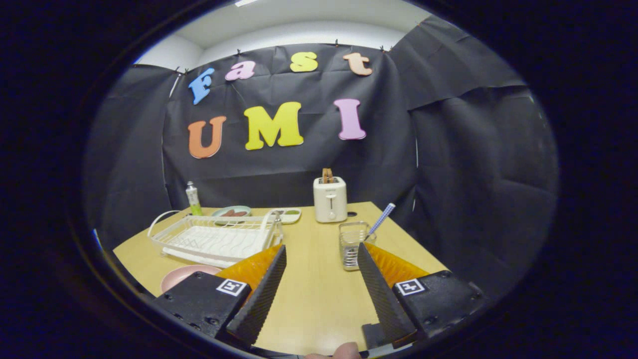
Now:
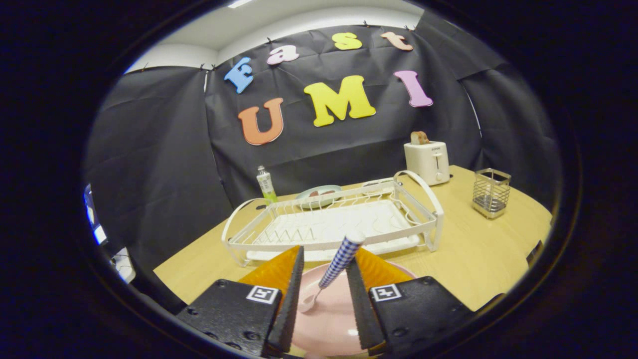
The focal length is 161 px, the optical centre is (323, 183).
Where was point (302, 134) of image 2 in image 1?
[235, 154]
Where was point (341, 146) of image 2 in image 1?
[262, 170]
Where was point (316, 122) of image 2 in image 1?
[247, 146]
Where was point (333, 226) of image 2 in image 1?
[221, 243]
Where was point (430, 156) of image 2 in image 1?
[324, 196]
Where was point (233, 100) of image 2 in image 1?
[187, 110]
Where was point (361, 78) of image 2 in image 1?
[298, 105]
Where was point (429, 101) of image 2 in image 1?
[362, 134]
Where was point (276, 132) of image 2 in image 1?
[214, 149]
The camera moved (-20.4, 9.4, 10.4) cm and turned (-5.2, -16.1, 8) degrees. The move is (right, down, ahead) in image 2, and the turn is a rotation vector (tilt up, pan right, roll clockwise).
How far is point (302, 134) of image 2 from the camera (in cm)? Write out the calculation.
Same point in image 1: (235, 154)
Lens distortion: too large to triangulate
Estimated depth ~ 84.9 cm
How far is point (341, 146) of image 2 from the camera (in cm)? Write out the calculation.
Same point in image 1: (262, 170)
Lens distortion: too large to triangulate
Estimated depth ~ 84.0 cm
